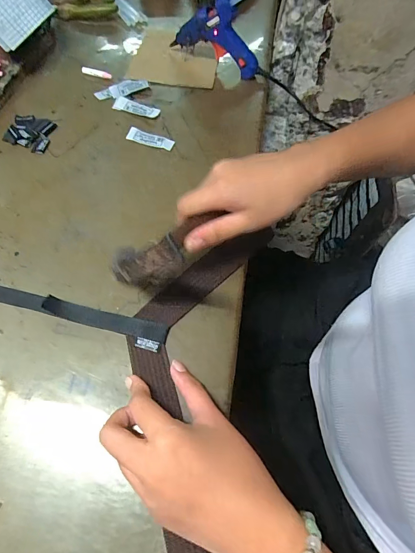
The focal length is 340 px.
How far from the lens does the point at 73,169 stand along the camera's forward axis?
0.40 m

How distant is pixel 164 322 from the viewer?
1.038 ft

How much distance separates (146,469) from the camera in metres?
0.22

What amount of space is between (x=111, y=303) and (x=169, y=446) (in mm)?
147

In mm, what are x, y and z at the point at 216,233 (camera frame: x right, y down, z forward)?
(6, -38, 286)

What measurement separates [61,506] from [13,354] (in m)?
0.13

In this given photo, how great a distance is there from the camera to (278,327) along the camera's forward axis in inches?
18.17

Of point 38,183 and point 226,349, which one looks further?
point 38,183

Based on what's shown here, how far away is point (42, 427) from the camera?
10.66 inches

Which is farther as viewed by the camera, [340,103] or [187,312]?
[340,103]

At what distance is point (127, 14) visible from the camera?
0.55m

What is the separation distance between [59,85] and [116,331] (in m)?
0.41

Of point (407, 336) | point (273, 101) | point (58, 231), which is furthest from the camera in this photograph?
point (273, 101)

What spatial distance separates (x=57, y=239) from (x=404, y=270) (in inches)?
12.61

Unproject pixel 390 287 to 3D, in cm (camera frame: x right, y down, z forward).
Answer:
(12.8, 0.6, 25.5)

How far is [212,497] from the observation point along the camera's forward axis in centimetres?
21.5

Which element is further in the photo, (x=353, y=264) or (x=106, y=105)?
(x=353, y=264)

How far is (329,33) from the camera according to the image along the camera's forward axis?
425 millimetres

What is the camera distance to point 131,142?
42.0cm

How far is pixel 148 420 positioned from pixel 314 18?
50.4 cm

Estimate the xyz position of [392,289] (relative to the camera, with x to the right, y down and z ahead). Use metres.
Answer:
(0.128, 0.007, 0.253)

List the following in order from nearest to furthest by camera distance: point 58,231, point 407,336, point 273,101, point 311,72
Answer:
point 407,336, point 58,231, point 311,72, point 273,101

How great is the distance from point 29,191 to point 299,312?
1.243 feet
